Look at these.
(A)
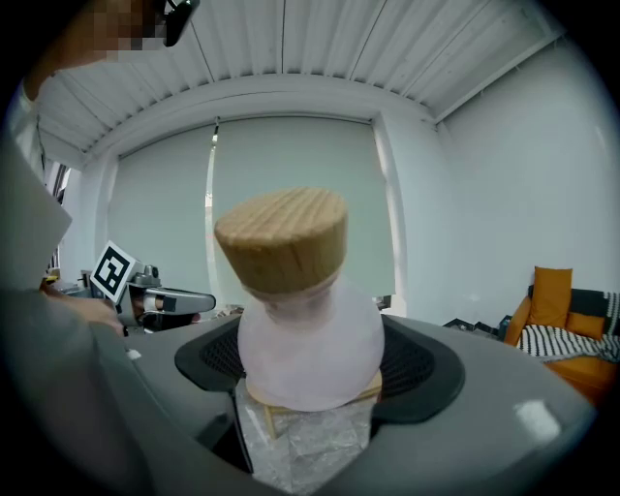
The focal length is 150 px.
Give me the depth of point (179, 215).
around 1113 millimetres

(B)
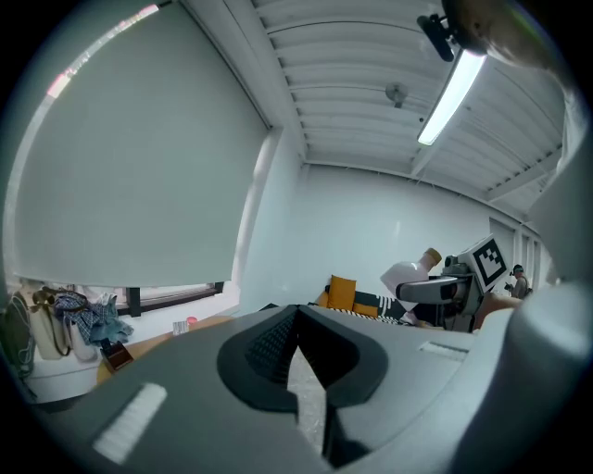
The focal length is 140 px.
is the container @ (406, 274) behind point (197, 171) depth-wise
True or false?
false

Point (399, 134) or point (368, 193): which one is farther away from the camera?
point (368, 193)

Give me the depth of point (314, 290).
around 2216 millimetres

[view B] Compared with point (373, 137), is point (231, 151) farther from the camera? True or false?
false

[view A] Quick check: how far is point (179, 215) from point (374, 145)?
around 2165 millimetres

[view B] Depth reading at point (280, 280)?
around 2354 millimetres

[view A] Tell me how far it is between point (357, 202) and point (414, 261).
around 761 millimetres

